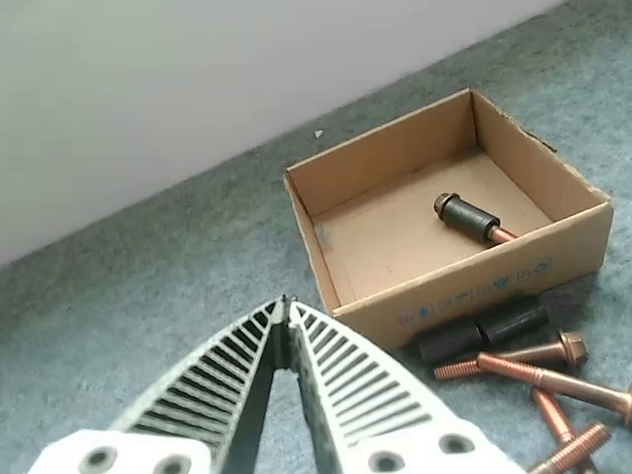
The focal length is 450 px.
At what distance from the camera does the cardboard box near (571, 251) appear in m? Digits only.
Answer:
0.24
Which of the point at (307, 290) and the point at (506, 249) is at the front, depth-wise?
Answer:
point at (506, 249)
How far away from the viewer does the point at (117, 226) sit in m? Digits only.
Answer:
0.49
